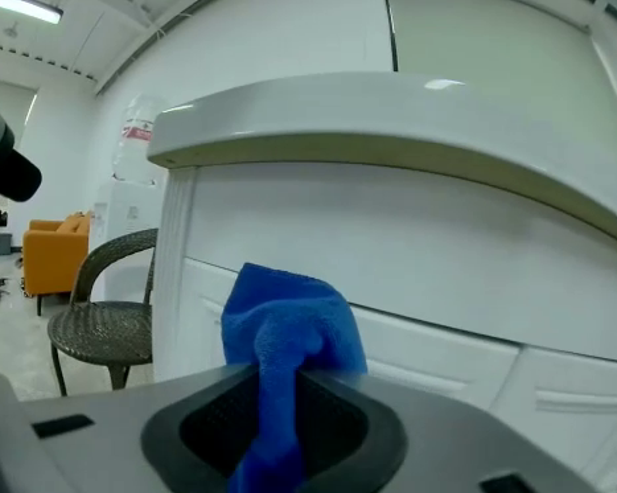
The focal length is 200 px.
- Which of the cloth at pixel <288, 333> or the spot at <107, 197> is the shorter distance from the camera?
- the cloth at pixel <288, 333>
